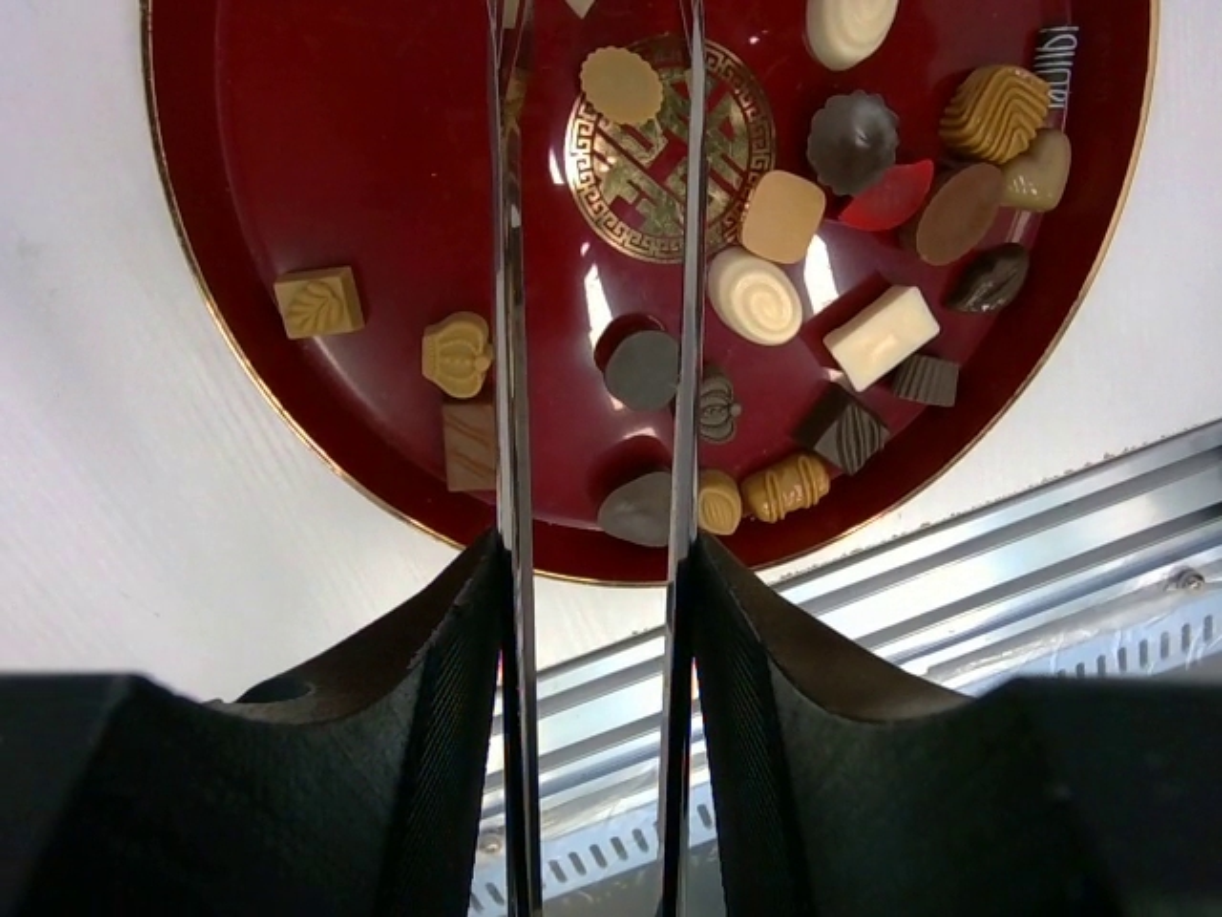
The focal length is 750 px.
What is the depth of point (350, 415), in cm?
25.9
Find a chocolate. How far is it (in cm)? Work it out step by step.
Location: (990, 285)
Edges: (963, 311), (1025, 249)
Apparent size = sqrt((1025 - 963)^2 + (311 - 249)^2) = 88 px
True size: about 3.0 cm
Distance from the camera = focal length * true size / apparent size = 750 * 3.0 / 88 = 25.6 cm
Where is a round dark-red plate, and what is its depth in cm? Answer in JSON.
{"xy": [325, 123], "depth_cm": 22.8}
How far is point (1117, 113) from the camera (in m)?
0.243
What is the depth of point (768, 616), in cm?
10.1
